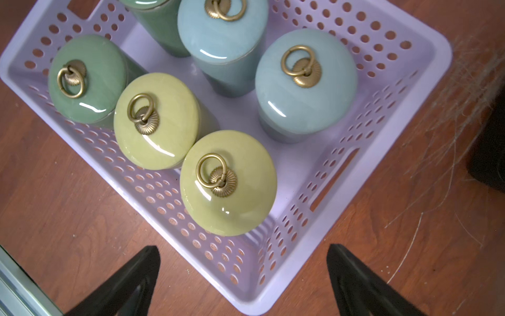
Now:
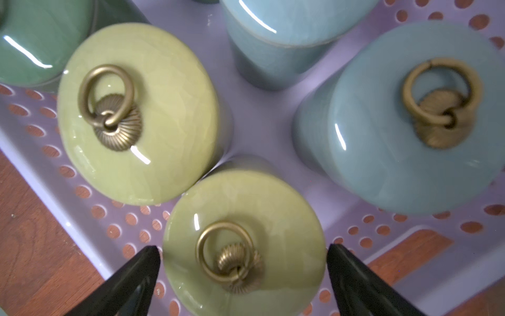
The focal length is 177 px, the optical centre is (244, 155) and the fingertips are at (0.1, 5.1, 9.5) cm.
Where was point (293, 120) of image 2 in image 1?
[257, 111]
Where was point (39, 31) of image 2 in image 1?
[99, 94]
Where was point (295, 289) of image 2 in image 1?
[257, 187]
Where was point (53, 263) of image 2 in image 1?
[106, 266]
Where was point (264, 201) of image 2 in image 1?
[230, 142]
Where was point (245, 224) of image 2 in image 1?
[221, 154]
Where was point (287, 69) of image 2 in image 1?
[238, 78]
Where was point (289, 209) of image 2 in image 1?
[245, 143]
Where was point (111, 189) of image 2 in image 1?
[147, 158]
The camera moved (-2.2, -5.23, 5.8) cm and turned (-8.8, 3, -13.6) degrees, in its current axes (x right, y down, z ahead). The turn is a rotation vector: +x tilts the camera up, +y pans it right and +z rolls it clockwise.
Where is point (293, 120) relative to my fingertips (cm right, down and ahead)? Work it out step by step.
Match in image 1: (257, 111)
Lens distortion: small
Corrected for the turn = (257, 111) rotated by (8.8, -3, 13.6) degrees = (262, 85)
Shift in y = 85 - 120 = -35 px
Pixels from centre = 85 - 155 = -70 px
Depth = (focal length * move down - pixels from centre * move ahead) / shift = (177 * (-5.23) - (-70) * 5.8) / (-35) = (-925.71 - (-406)) / (-35) = -519.71 / (-35) = 14.8 cm
Right of the camera ≈ 4.2 cm
Down from the camera ≈ -2.8 cm
From the fingertips = (right, down, depth) - fingertips = (4.2, -2.8, 14.8) - (0.1, 5.1, 9.5) = (4.1, -7.9, 5.3) cm
If I closed now, would that point be between the fingertips? no
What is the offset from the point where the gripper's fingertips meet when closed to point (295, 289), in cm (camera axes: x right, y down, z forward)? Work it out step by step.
Match in image 1: (257, 187)
Lens distortion: small
Corrected for the turn = (257, 187) rotated by (8.8, -3, 13.6) degrees = (243, 161)
Shift in y = 161 - 289 = -128 px
Pixels from centre = 161 - 155 = 6 px
Depth = (focal length * move down - pixels from centre * move ahead) / shift = (177 * (-5.23) - 6 * 5.8) / (-128) = (-925.71 - 34.8) / (-128) = -960.51 / (-128) = 7.5 cm
Right of the camera ≈ 2.2 cm
Down from the camera ≈ 5.3 cm
From the fingertips = (right, down, depth) - fingertips = (2.2, 5.3, 7.5) - (0.1, 5.1, 9.5) = (2.1, 0.2, -2.0) cm
If I closed now, would that point be between the fingertips? maybe
